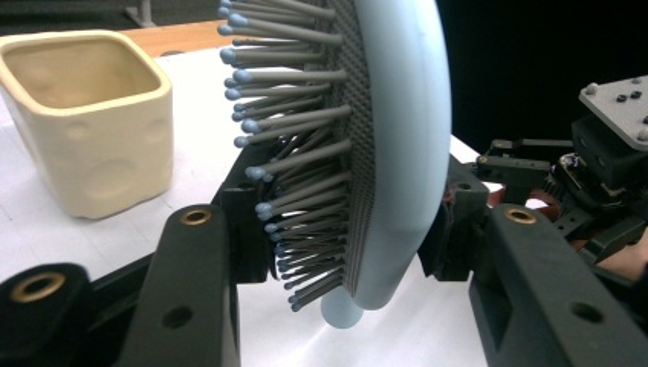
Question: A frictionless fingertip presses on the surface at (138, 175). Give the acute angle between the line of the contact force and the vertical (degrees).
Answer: 89

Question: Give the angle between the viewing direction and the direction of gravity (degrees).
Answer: 45

